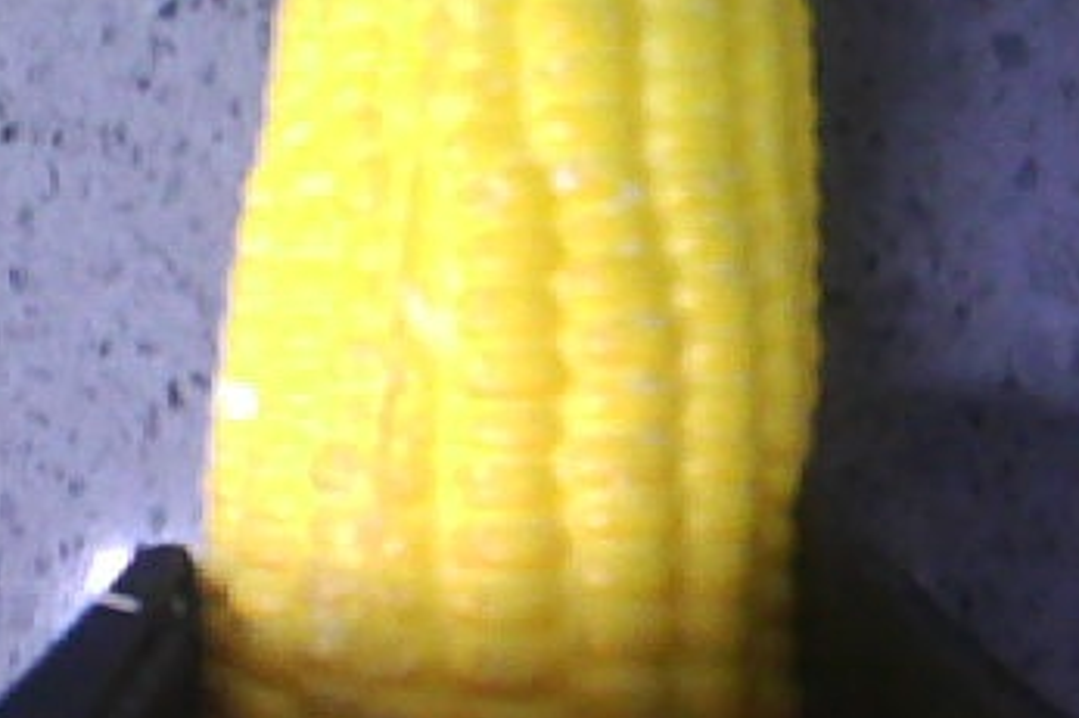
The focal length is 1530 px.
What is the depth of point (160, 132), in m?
0.160
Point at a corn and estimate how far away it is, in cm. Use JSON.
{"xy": [530, 240], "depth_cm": 10.5}
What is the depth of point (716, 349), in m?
0.106
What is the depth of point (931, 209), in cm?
13.9
